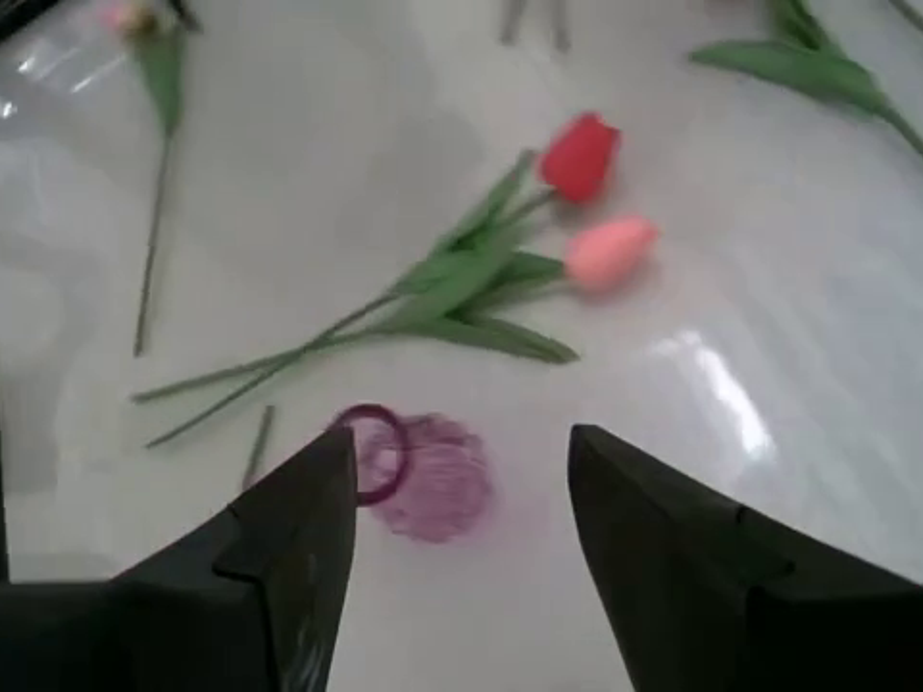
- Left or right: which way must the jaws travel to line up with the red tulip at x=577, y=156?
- Pretty sure it's right.
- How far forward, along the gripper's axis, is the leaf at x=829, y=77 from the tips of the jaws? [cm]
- 23.8 centimetres or so.
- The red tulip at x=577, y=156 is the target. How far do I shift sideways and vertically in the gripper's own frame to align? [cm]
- To center the red tulip at x=577, y=156 on the tool axis, the gripper moves 7.8 centimetres to the right and 3.6 centimetres up.
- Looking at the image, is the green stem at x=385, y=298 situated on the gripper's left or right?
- From what I can see, left.
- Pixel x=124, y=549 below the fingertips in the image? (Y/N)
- Y.
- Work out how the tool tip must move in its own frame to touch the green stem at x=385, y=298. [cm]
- Go 2.4 centimetres to the left, 4.8 centimetres down and 26.6 centimetres forward.
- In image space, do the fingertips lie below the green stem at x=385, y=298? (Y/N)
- Y.
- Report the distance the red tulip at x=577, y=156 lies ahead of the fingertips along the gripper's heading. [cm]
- 24.1 centimetres along the approach axis.
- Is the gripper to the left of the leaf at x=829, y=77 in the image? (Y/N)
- Y
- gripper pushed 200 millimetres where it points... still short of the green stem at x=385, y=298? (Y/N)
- Y
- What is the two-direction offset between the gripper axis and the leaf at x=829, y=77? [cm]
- To center the leaf at x=829, y=77 on the tool axis, the gripper moves 19.9 centimetres to the right and 7.5 centimetres up.
